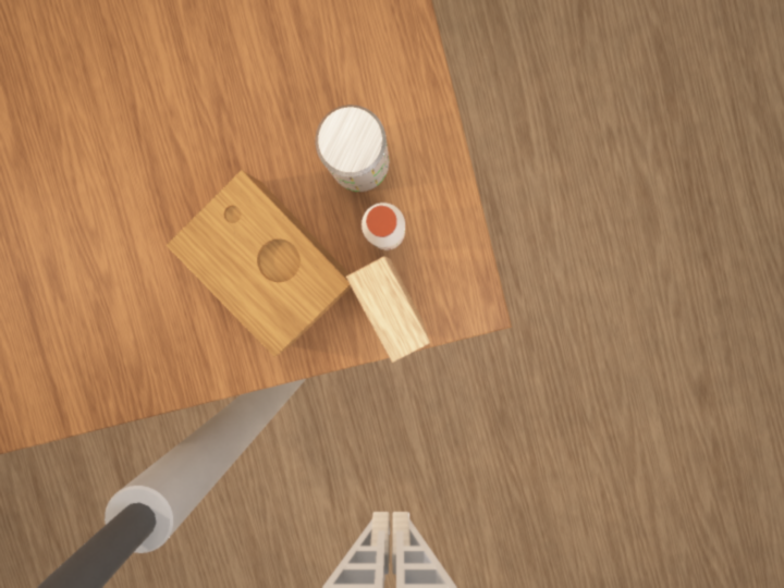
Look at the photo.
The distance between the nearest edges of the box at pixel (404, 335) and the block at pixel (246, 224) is 1.3 centimetres.
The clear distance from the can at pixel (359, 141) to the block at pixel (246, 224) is 6.9 centimetres.
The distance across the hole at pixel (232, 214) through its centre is 2.0 centimetres.
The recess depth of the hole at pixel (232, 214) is 0.6 centimetres.
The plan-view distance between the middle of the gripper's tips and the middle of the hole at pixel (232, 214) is 23.4 centimetres.
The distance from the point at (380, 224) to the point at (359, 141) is 9.9 centimetres.
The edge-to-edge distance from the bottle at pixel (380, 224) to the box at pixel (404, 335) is 1.2 centimetres.
